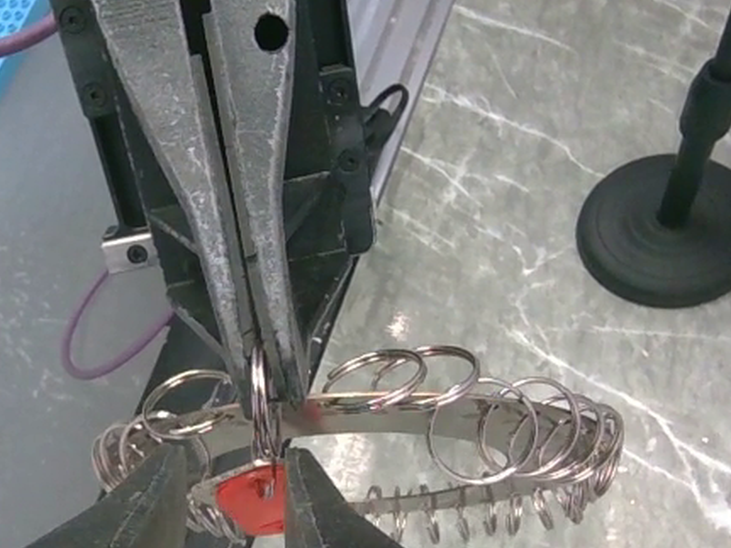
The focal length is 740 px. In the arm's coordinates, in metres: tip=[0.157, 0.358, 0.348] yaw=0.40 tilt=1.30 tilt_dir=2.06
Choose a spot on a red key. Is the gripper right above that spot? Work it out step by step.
Red key: at (253, 492)
Spot straight below the gripper: (259, 488)
Gap right in the image ~ -0.002 m
Gap up in the image ~ 0.000 m
Image right, in the arm's axes = (cos(yaw), sin(yaw)) = (cos(0.40), sin(0.40)) = (0.921, 0.389)
Image up, in the arm's axes = (-sin(yaw), cos(yaw)) = (-0.389, 0.921)
Move = gap right * image right + gap up * image up = -0.002 * (0.921, 0.389) + 0.000 * (-0.389, 0.921) = (-0.002, -0.001) m
Goal = tip + move = (0.157, 0.358) + (-0.002, -0.001) = (0.155, 0.357) m
Distance to move = sqrt((-0.002)**2 + (-0.001)**2) = 0.002 m
Lined up (within 0.02 m)? 0.002 < 0.02, so yes
